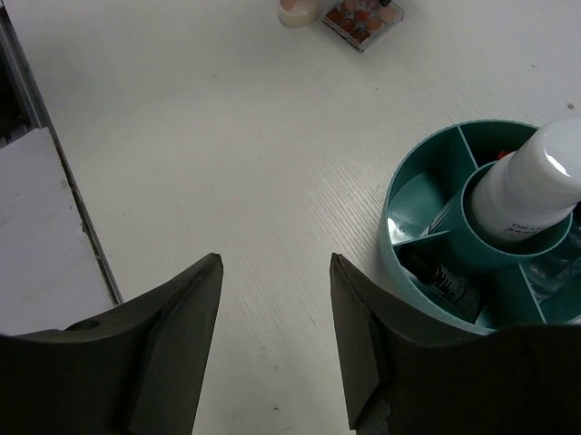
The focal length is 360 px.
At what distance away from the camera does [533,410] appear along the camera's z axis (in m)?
0.032

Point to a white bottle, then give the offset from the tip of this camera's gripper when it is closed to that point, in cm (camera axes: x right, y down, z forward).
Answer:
(531, 186), offset (11.7, -3.4, 1.3)

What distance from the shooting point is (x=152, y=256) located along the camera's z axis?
36.7cm

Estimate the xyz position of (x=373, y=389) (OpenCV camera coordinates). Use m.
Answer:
(0.017, 0.035, 0.074)

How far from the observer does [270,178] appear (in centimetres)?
37.1

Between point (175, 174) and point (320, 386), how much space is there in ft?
0.856

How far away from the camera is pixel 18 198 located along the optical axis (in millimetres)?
410

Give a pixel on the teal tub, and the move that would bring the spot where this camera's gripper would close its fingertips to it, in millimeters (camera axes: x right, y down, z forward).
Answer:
(413, 294), offset (91, 33, 95)

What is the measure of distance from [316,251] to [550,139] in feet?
0.719

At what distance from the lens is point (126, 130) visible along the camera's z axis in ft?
1.367

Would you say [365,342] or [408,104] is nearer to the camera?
[365,342]

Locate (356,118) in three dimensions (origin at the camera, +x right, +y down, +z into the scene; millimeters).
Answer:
(69, -111, 375)

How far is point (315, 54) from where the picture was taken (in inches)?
15.93

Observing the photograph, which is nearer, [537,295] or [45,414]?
[45,414]

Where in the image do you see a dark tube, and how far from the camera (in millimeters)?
(445, 281), 244 millimeters

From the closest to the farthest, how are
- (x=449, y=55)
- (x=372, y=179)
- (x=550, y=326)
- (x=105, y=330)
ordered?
(x=550, y=326)
(x=105, y=330)
(x=372, y=179)
(x=449, y=55)

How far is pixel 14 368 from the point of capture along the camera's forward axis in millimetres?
42

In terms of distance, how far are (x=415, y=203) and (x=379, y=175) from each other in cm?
5.2

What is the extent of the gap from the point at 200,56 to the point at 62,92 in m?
0.186

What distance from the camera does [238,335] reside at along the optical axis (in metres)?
0.331
